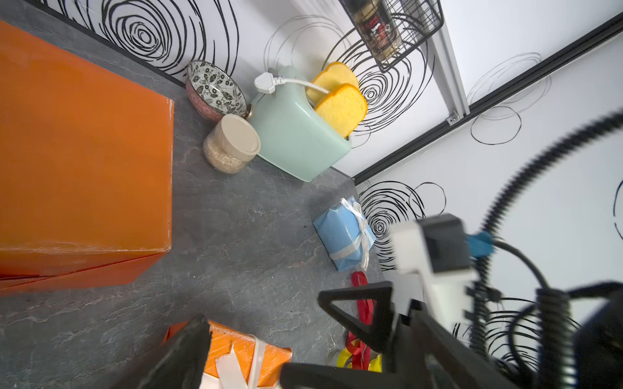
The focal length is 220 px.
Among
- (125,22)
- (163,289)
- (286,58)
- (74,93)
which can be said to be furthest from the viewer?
(286,58)

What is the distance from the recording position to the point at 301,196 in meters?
0.572

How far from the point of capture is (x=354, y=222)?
0.552 metres

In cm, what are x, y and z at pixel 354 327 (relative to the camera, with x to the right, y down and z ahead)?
(4.8, 12.8, 22.7)

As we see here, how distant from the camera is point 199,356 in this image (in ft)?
0.280

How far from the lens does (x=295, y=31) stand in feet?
1.433

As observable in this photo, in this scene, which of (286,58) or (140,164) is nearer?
(140,164)

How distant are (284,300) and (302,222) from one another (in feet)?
0.590

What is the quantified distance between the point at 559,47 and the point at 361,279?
782 mm

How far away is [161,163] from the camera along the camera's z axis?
22.0 centimetres

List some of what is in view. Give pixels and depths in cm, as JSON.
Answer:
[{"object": "jar", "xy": [232, 142], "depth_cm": 35.7}, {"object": "patterned bowl", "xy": [215, 89], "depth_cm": 45.9}]

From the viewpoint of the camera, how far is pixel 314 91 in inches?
17.52

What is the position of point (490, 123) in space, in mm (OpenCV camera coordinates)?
(564, -215, 676)

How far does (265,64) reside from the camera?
477 mm

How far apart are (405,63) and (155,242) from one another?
617 millimetres

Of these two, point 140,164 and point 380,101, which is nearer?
point 140,164

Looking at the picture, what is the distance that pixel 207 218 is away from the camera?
1.148 feet

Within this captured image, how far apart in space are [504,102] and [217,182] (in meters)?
0.846
